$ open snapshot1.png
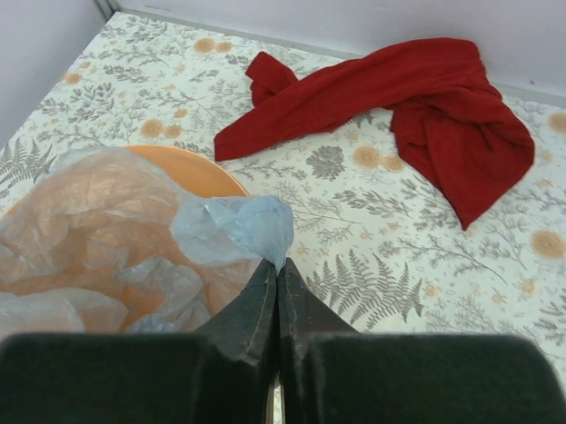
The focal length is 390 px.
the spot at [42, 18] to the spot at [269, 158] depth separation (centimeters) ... 11.4
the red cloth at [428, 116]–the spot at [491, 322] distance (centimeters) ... 30.2
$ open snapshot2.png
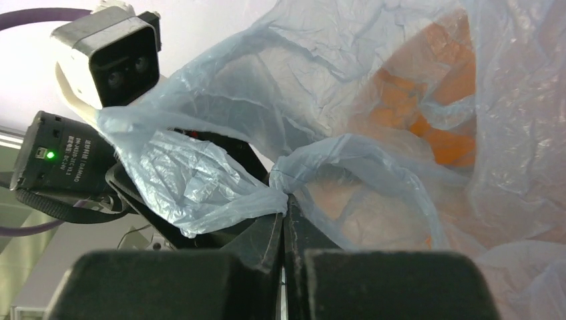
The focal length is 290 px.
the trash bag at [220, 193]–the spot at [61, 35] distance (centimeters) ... 10.5
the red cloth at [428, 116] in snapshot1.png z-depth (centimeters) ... 58.6
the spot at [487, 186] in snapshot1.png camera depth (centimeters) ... 52.3
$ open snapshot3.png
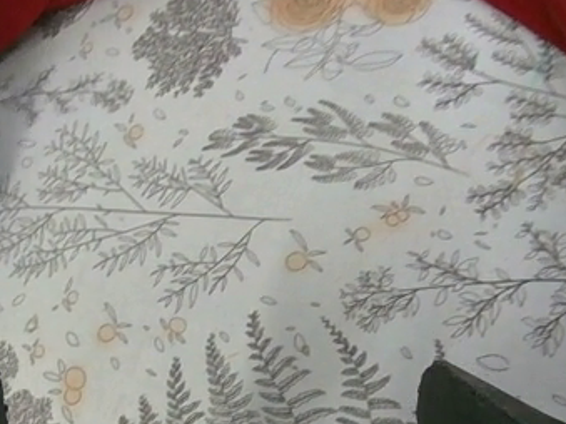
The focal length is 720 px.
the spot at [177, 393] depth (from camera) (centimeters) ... 28.1
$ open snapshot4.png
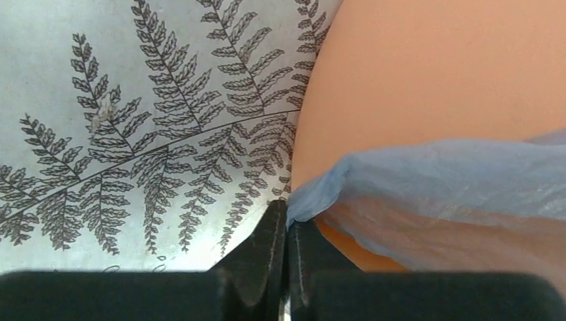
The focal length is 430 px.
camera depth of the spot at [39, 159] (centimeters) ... 9.9
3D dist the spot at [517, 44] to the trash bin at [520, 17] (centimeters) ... 0.8
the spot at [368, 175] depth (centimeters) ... 13.2
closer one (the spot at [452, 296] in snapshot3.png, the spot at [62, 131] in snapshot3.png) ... spot at [452, 296] in snapshot3.png
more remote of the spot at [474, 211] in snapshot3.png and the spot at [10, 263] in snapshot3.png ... spot at [10, 263] in snapshot3.png
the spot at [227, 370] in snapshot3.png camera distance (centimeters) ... 27.8
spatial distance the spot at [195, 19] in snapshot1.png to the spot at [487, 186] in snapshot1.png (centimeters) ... 60.7
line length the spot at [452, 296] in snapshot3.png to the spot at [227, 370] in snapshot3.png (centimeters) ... 8.9
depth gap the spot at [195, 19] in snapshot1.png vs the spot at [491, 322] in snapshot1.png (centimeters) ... 29.8
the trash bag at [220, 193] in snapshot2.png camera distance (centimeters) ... 13.6
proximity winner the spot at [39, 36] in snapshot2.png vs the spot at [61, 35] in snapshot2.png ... spot at [61, 35] in snapshot2.png
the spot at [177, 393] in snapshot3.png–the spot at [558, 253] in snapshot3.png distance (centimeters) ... 15.0
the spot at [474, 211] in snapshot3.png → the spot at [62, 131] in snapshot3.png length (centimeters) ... 20.1
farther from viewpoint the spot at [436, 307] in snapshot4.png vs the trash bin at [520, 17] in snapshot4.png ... trash bin at [520, 17] in snapshot4.png
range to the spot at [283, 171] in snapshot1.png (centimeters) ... 59.2
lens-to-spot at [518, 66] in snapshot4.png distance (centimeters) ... 12.2
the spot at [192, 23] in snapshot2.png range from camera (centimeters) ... 56.7
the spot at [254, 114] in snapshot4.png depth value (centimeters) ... 14.0
